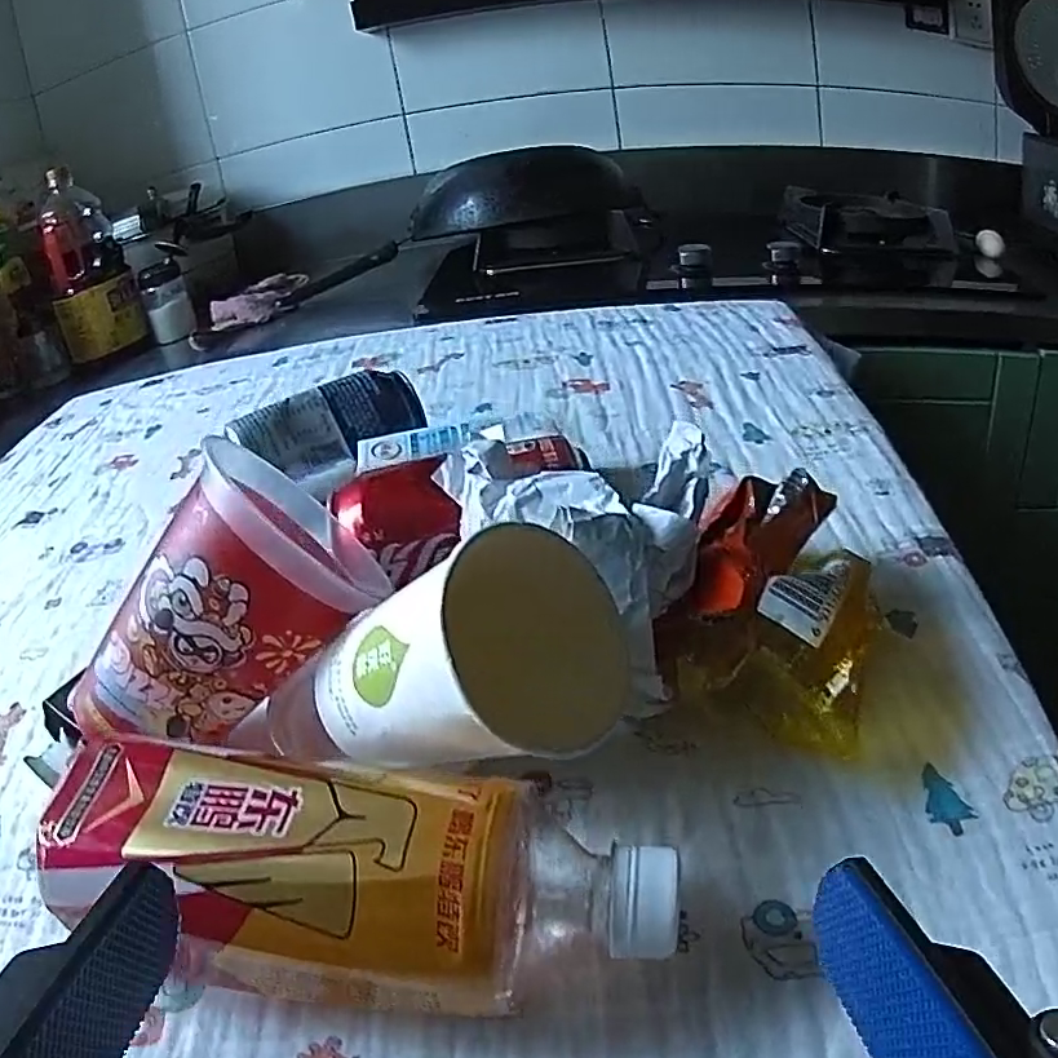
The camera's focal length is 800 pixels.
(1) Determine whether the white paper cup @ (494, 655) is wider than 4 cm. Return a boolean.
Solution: True
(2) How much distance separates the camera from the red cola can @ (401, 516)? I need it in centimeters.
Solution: About 32.7 cm
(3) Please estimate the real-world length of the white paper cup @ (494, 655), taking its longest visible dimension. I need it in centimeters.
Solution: About 9.7 cm
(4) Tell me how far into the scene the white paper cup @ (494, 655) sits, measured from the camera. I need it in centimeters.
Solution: About 20.8 cm
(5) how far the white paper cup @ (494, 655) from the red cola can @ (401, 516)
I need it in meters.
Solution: About 0.138 m
